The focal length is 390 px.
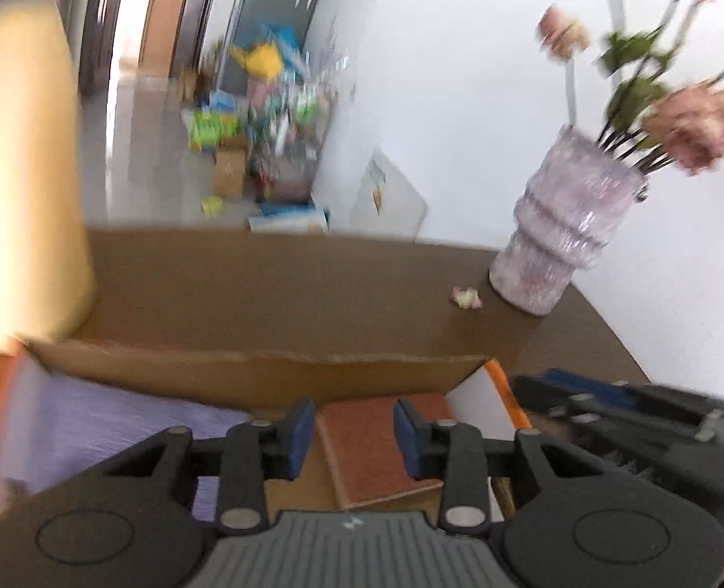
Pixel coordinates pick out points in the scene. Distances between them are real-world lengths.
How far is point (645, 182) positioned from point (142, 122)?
328.3cm

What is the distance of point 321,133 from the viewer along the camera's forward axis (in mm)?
1816

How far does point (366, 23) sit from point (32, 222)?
1.773m

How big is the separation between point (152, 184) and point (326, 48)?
1263 millimetres

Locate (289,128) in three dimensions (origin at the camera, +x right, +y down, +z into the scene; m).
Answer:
(-0.353, -0.821, 1.755)

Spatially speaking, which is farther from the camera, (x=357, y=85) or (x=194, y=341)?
(x=357, y=85)

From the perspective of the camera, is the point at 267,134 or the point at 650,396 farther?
the point at 267,134

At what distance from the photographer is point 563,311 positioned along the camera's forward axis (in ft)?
1.763

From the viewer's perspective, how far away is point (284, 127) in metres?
1.746

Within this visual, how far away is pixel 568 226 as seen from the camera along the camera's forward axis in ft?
1.321

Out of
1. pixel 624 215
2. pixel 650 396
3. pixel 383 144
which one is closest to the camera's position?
pixel 650 396

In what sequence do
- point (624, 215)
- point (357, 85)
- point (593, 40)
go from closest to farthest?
point (624, 215), point (593, 40), point (357, 85)

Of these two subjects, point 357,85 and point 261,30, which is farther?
point 261,30

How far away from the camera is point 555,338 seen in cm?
46.9

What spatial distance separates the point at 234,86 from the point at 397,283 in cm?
259.1

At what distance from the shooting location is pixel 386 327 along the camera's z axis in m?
0.379

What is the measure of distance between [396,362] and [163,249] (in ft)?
0.881

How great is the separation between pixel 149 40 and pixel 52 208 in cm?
461.2

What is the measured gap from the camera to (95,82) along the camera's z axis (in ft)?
9.015

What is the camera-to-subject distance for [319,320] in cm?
35.6

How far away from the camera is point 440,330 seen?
1.323 feet

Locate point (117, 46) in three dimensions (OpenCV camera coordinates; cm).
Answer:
(-272.3, -285.5, 299.2)

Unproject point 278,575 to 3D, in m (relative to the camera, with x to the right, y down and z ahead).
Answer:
(-0.011, 0.039, 0.042)
